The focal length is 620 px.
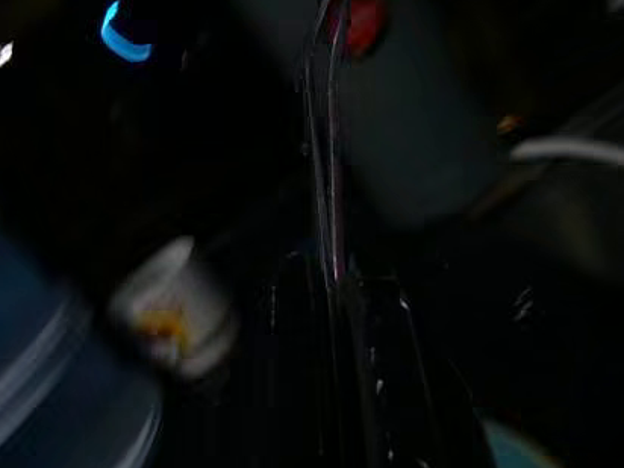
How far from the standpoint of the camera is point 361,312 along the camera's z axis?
86 mm

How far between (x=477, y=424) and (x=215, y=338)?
1.507 ft

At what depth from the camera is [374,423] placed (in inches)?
2.73

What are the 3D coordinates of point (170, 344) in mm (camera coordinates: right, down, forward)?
(-115, 89, 504)

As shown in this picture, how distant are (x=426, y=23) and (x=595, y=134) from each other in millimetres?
217

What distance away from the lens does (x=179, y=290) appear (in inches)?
19.60

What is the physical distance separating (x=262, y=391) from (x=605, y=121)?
0.56m

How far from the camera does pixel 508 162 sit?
0.50 metres

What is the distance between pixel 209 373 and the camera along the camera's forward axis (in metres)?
0.52

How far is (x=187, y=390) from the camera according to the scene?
0.52 m

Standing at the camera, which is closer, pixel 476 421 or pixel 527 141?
pixel 476 421

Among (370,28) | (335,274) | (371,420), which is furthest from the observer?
(370,28)

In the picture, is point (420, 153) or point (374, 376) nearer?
point (374, 376)

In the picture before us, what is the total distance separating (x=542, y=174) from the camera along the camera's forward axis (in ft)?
1.72

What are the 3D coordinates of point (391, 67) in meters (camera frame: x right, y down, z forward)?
(0.056, -0.119, 0.435)

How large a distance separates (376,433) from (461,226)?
1.468 ft

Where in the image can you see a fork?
(327, 115)

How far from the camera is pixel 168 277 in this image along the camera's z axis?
0.50m
